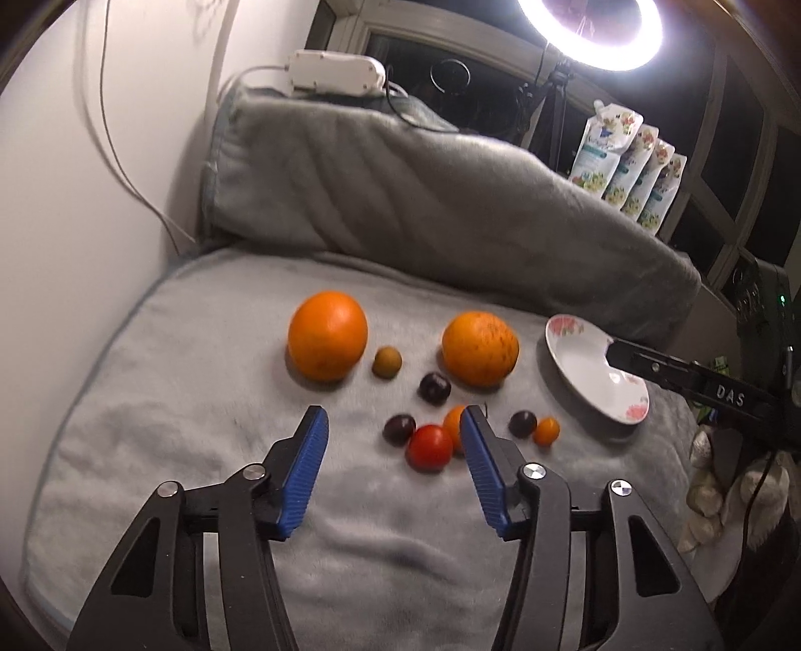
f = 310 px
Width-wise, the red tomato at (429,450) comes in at 3.2 centimetres.
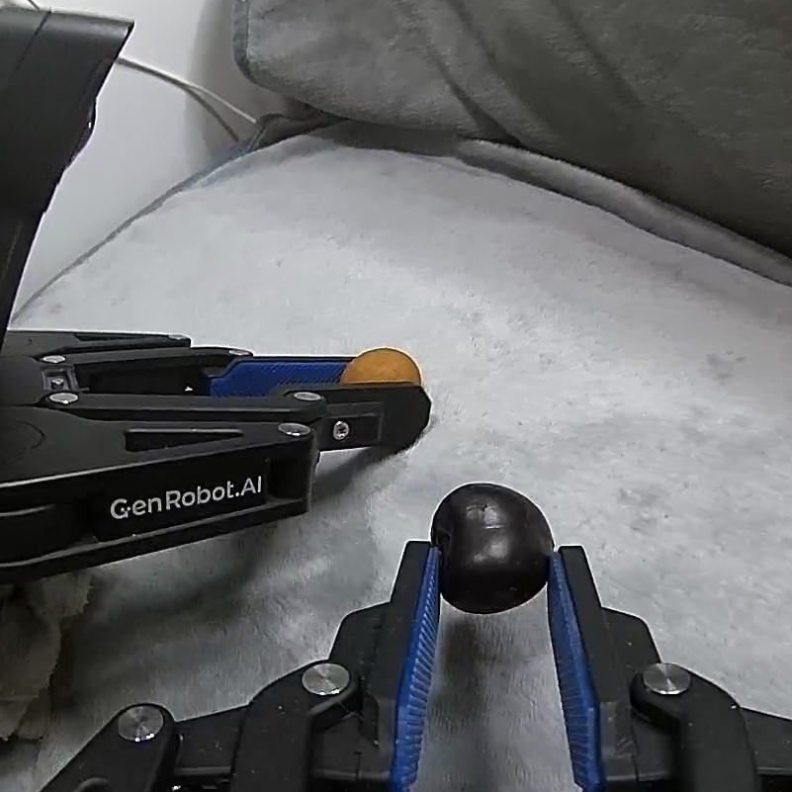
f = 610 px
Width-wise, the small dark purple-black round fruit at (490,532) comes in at 2.3 centimetres.
